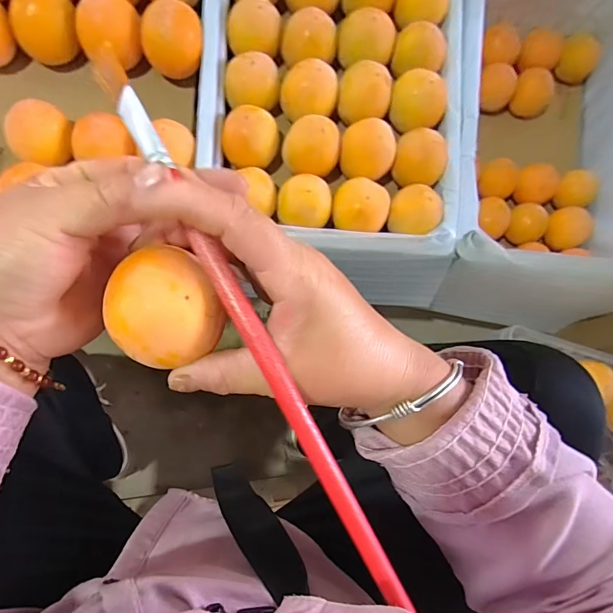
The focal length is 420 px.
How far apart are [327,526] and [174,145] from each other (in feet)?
1.341

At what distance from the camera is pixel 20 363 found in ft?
0.578

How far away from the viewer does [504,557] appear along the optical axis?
0.223 m

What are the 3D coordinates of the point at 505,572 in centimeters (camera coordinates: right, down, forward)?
(10.8, 14.6, 22.2)

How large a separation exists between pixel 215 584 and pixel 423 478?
0.137 metres

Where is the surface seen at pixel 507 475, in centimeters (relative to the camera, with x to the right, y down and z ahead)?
(9.8, 8.5, 20.9)

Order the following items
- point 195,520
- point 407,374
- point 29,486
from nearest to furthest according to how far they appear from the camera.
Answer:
point 407,374 → point 29,486 → point 195,520

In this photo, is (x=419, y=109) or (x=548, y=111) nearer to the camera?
(x=419, y=109)

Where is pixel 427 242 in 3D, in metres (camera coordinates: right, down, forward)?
(0.131, -0.065, 0.519)

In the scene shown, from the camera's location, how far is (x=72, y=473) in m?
0.309

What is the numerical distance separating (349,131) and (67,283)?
0.407m

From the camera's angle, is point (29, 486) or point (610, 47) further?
point (610, 47)

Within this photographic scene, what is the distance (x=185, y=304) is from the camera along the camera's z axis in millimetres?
178

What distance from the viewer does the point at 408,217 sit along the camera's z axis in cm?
52.2

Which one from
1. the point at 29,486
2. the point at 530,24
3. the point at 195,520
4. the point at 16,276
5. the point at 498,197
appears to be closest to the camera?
the point at 16,276

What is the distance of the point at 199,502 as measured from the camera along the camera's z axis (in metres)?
0.375

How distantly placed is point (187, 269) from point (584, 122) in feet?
2.669

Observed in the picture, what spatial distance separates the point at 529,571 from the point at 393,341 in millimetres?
142

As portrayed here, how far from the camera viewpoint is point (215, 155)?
498mm

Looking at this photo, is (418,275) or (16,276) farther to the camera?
(418,275)

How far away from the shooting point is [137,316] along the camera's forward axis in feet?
0.576

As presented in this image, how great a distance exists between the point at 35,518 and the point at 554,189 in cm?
78.7

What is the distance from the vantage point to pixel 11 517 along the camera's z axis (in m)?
0.267
